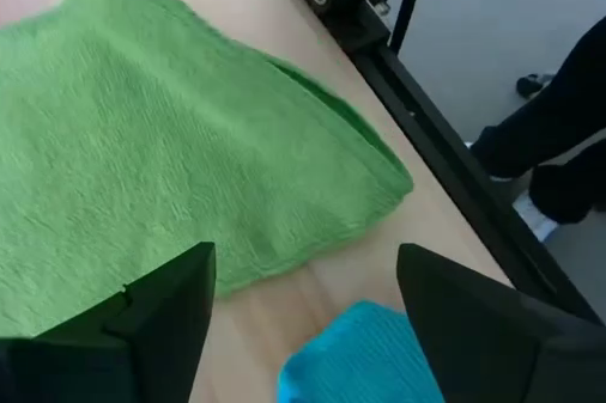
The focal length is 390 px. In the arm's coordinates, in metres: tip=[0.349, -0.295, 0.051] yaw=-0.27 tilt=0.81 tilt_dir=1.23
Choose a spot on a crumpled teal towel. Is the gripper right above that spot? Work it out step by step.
Crumpled teal towel: pixel (359, 358)
Going straight down, the gripper lands at: (295, 284)
Gap right in the picture ≈ 0.019 m
Gap up in the picture ≈ -0.025 m
Picture right, in the arm's axes = (cos(yaw), sin(yaw)) = (cos(-0.27), sin(-0.27)) = (0.964, -0.267)
Picture up, in the arm's axes = (-sin(yaw), cos(yaw)) = (0.267, 0.964)
Move = gap right * picture right + gap up * picture up = 0.019 * (0.964, -0.267) + (-0.025) * (0.267, 0.964) = (0.012, -0.029) m
Goal = tip + move = (0.349, -0.295) + (0.012, -0.029) = (0.361, -0.324) m
Distance to move = sqrt(0.012^2 + (-0.029)^2) = 0.031 m
Lined up (within 0.02 m)? 0.031 >= 0.02, so no
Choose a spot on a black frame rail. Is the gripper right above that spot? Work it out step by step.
Black frame rail: pixel (449, 152)
Going straight down, the gripper lands at: (295, 284)
Gap right in the picture ≈ 0.064 m
Gap up in the picture ≈ 0.053 m
Picture right, in the arm's axes = (cos(yaw), sin(yaw)) = (cos(-0.27), sin(-0.27)) = (0.964, -0.267)
Picture up, in the arm's axes = (-sin(yaw), cos(yaw)) = (0.267, 0.964)
Move = gap right * picture right + gap up * picture up = 0.064 * (0.964, -0.267) + 0.053 * (0.267, 0.964) = (0.076, 0.034) m
Goal = tip + move = (0.349, -0.295) + (0.076, 0.034) = (0.425, -0.261) m
Distance to move = sqrt(0.076^2 + 0.034^2) = 0.083 m
Lined up (within 0.02 m)? 0.083 >= 0.02, so no
